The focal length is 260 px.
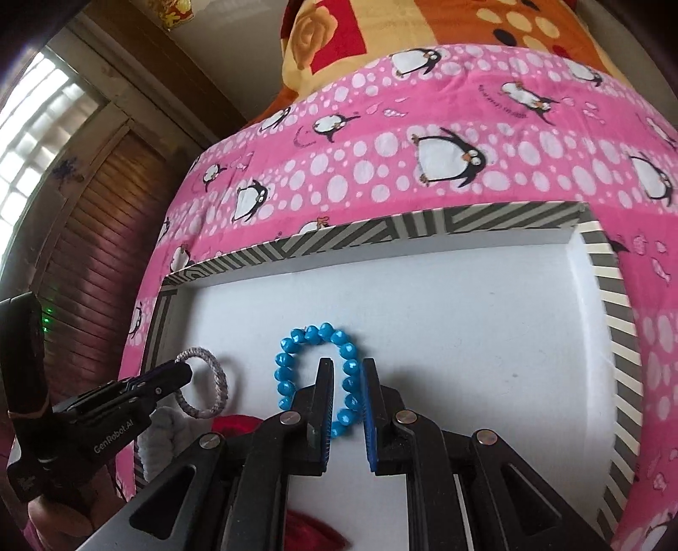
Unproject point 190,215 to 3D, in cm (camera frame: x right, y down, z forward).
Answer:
(-19.7, -11.1, 28.6)

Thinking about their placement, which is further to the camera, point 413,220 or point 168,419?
point 168,419

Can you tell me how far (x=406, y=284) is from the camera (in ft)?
0.476

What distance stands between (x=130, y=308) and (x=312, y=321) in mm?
472

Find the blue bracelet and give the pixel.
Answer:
(291, 364)

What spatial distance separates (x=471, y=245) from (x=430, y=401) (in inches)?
3.42

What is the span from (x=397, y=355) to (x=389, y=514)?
0.292 feet

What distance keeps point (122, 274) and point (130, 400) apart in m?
0.427

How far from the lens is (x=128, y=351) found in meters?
0.261

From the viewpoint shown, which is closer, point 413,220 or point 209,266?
point 413,220

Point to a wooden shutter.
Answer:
(98, 238)

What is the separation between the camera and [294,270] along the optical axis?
0.180 meters

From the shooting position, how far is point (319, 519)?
0.369ft

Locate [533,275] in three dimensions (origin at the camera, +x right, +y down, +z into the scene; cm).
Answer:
(10.5, -1.4, 11.4)

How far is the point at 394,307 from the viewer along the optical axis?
14.4 cm

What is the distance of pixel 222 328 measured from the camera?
0.645 ft

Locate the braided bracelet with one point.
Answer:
(218, 372)

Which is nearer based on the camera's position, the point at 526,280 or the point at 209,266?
the point at 526,280

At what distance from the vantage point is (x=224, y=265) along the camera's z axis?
18.5 cm

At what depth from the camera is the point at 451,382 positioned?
117mm
